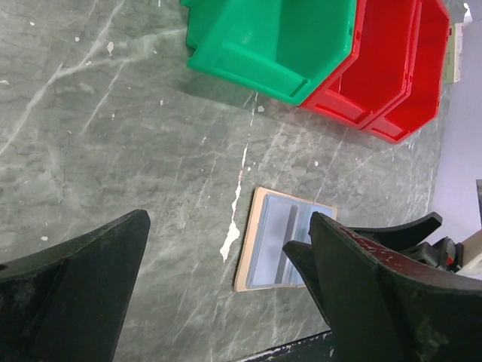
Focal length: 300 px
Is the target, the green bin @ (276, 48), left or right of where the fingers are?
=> right
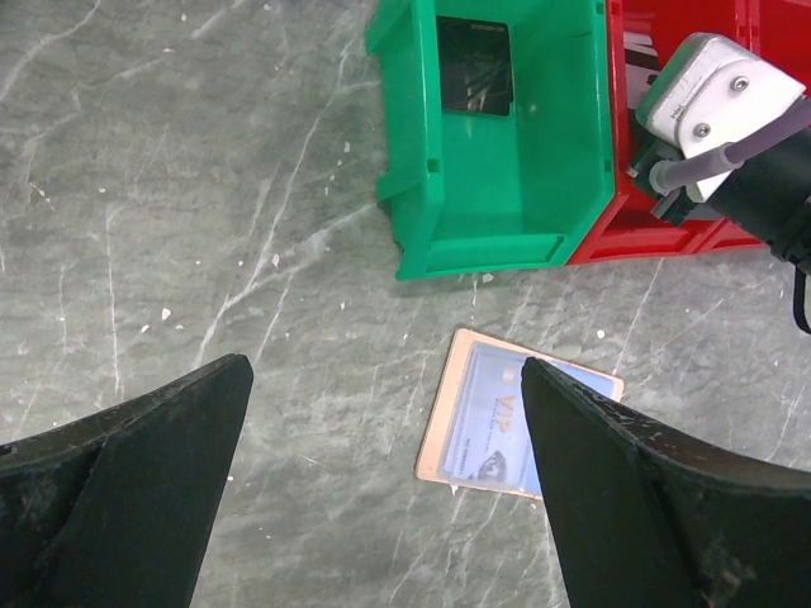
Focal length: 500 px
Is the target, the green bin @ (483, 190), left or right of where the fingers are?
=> right
